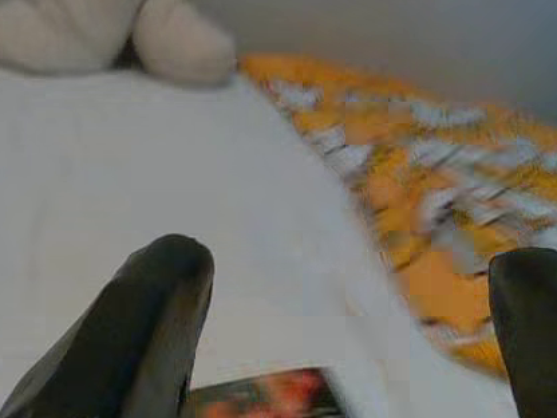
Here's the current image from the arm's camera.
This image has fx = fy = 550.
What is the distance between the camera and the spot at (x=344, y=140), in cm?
The camera is 89.1 centimetres from the spot at (x=344, y=140).

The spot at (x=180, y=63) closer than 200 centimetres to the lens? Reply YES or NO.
YES

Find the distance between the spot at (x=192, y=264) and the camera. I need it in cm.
9.5 centimetres or so.

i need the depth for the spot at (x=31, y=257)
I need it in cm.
Around 48.1 centimetres.

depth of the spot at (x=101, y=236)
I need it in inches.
20.9 inches.

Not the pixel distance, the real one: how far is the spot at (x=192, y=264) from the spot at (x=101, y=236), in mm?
It's about 463 millimetres.

